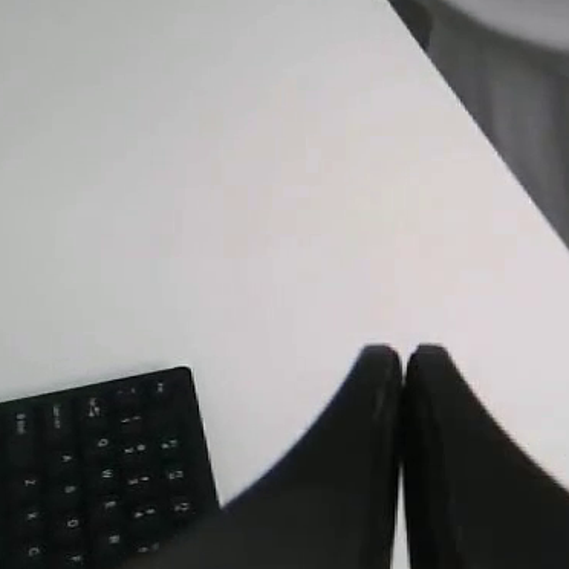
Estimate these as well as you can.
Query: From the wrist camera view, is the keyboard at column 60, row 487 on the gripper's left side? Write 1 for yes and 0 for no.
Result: 1
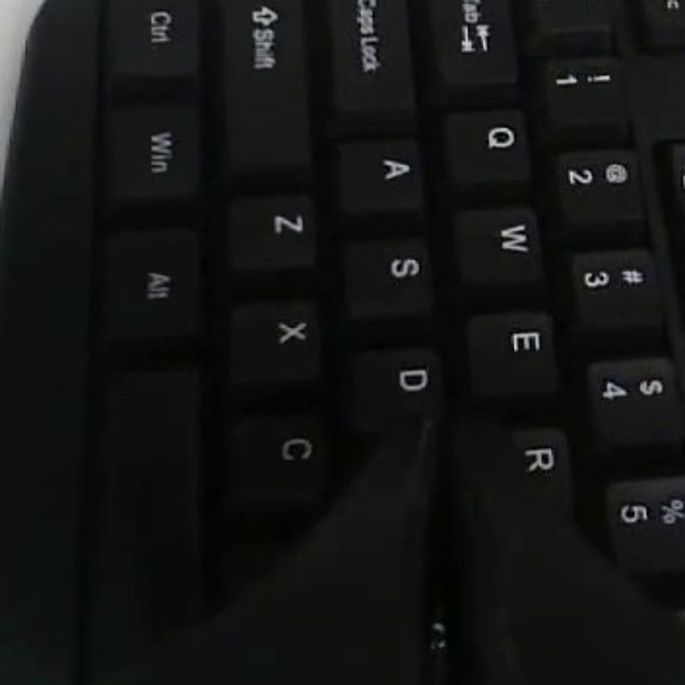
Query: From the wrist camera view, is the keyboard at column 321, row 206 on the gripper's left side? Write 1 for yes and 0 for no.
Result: 1
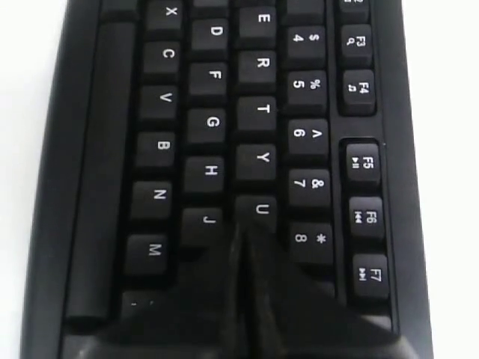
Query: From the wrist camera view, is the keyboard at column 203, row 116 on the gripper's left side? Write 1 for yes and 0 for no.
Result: 1
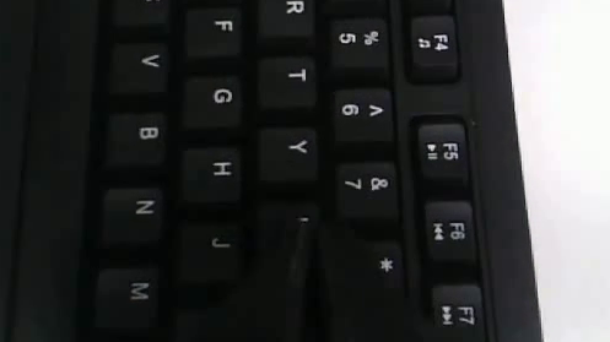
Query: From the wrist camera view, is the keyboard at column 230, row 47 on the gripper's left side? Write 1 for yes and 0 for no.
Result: 1
